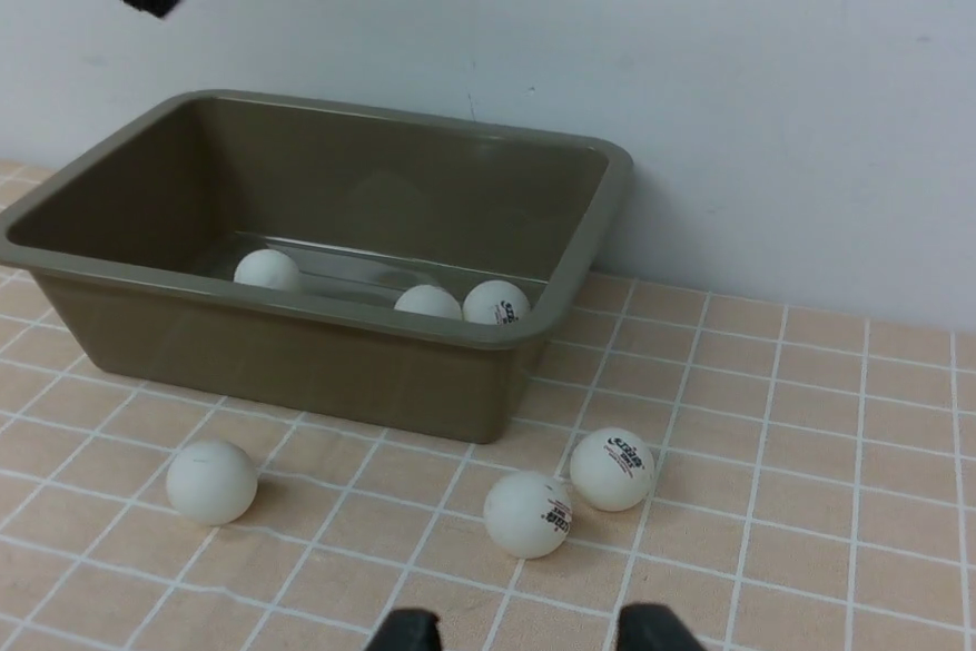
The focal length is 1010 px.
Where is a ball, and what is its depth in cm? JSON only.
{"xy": [213, 474], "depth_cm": 46.3}
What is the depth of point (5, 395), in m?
0.566
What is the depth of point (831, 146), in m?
0.576
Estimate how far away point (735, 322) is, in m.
0.621
